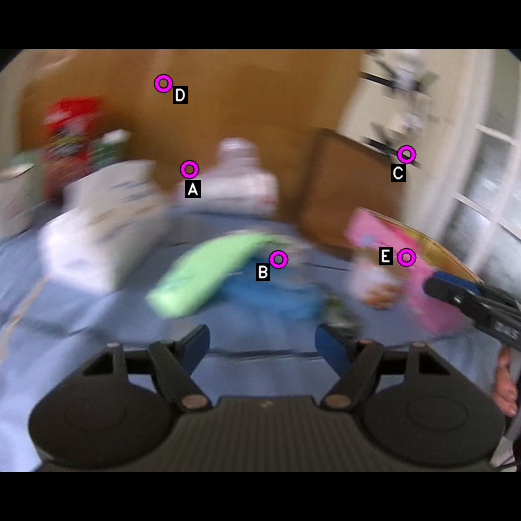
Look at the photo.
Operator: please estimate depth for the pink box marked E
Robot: Roughly 35.0cm.
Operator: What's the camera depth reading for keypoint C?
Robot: Around 56.0cm.
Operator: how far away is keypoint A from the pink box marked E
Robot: That's roughly 44.3cm.
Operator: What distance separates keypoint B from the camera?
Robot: Somewhere near 23.8cm.
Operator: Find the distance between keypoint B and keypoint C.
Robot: ~61.2cm
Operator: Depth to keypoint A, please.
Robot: Approximately 45.1cm.
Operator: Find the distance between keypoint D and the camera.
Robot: Keypoint D sits about 32.6cm away.
